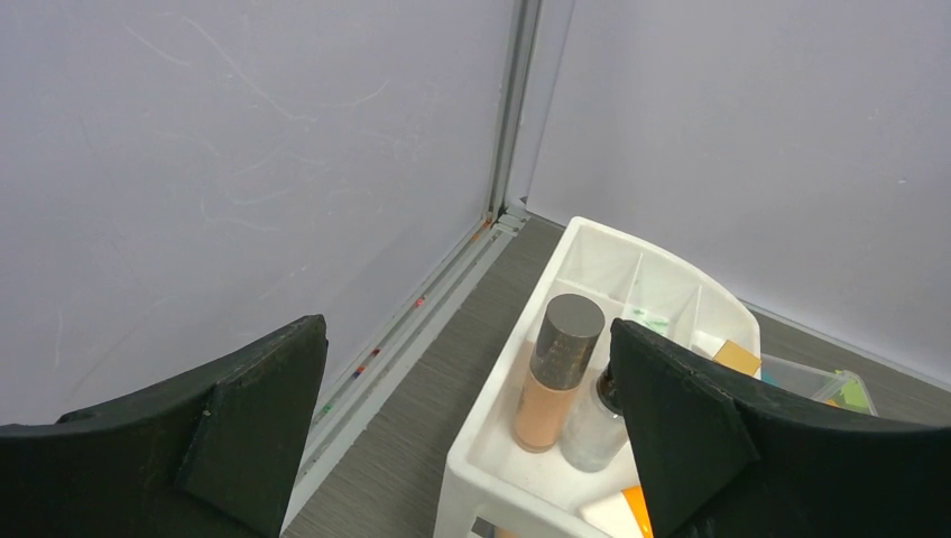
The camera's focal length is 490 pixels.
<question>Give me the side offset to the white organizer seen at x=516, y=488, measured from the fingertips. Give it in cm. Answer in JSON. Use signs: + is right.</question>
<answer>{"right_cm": 2.2}</answer>
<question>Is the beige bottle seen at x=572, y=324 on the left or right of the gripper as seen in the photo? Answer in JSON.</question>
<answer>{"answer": "right"}</answer>
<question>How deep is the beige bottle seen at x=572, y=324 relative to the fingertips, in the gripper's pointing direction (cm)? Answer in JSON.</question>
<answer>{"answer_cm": 5.1}</answer>
